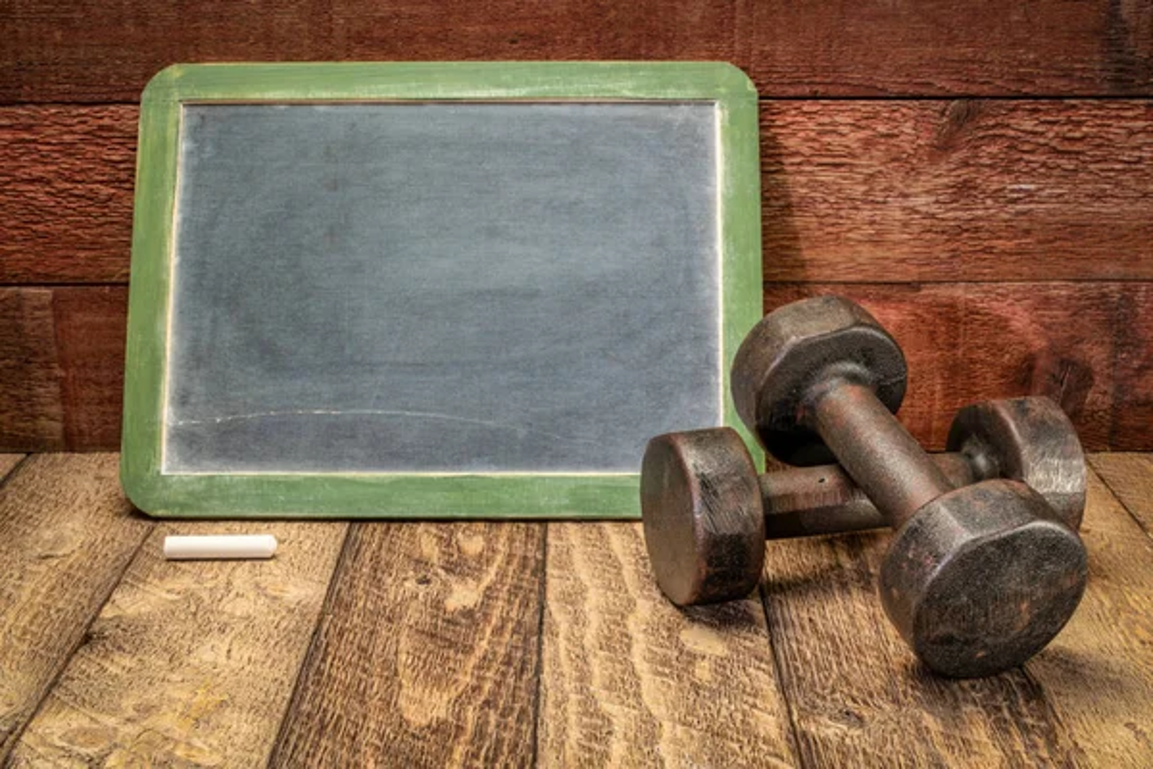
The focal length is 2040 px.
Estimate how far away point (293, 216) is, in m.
1.370
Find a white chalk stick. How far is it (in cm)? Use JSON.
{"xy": [218, 546], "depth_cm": 127.3}
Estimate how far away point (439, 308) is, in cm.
136.4
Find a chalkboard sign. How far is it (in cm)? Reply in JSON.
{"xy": [435, 283], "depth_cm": 136.6}
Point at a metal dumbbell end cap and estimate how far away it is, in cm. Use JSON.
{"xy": [982, 579], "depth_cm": 107.8}
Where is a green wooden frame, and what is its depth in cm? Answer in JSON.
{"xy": [387, 91], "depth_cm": 137.3}
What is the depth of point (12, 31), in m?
1.377
